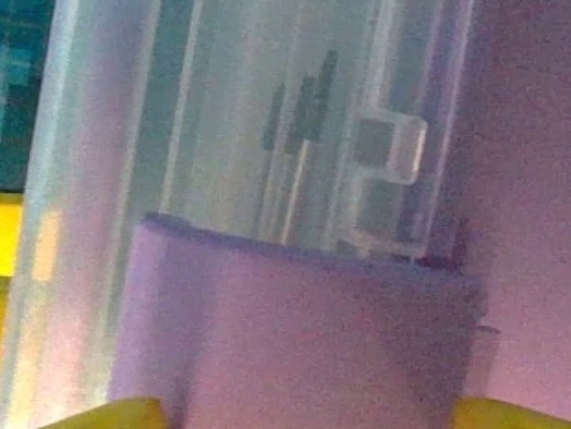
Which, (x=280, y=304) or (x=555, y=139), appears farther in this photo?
(x=555, y=139)

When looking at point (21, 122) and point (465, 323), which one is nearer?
point (465, 323)

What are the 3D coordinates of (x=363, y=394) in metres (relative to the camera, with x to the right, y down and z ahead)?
(0.010, 0.023, 0.093)

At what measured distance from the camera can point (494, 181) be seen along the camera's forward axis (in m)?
0.117

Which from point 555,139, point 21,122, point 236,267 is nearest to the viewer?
point 236,267

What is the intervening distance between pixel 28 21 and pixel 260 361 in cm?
67.7

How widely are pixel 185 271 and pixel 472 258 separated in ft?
0.169

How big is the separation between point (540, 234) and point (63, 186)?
79 millimetres

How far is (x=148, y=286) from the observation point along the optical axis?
0.302ft

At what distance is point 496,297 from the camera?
4.78 inches

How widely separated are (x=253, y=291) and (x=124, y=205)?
0.036m

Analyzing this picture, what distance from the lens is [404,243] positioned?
4.15 inches

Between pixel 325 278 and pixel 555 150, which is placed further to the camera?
pixel 555 150

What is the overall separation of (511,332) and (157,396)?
6.2cm

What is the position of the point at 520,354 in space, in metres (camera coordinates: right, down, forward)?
(0.040, 0.024, 0.124)

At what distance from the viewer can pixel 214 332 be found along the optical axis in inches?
3.60

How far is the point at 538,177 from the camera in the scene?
4.68 inches

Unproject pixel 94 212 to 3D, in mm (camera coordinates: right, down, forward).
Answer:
(-31, 0, 116)

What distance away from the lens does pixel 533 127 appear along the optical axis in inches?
4.61

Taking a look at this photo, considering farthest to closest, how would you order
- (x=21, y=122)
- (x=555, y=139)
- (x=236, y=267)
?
(x=21, y=122) → (x=555, y=139) → (x=236, y=267)

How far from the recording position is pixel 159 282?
0.300ft

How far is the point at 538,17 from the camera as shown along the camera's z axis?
4.49 inches
